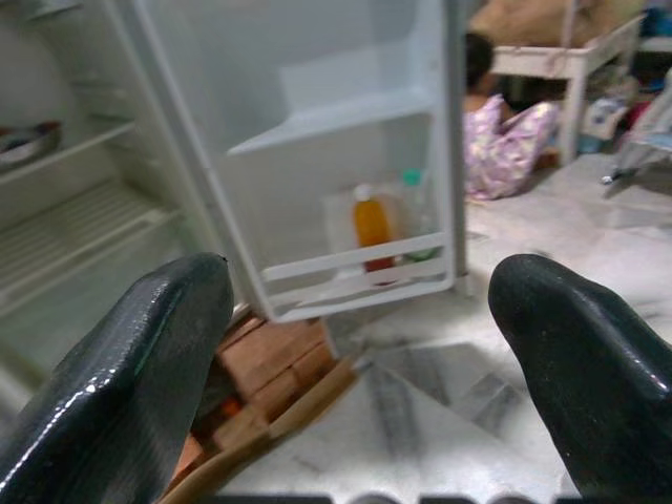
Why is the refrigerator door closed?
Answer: It is not closed; it is open.
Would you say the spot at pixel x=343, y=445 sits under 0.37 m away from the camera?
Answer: No.
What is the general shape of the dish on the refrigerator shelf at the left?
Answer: Round and shallow.
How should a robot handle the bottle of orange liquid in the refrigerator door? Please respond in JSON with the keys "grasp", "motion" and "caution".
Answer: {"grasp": "Hold the body of the bottle above the door rail with gentle, even pressure.", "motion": "Lift it straight up until it clears the rail, then move it outward while keeping it upright.", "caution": "Avoid squeezing it hard or knocking the neighbouring bottle."}
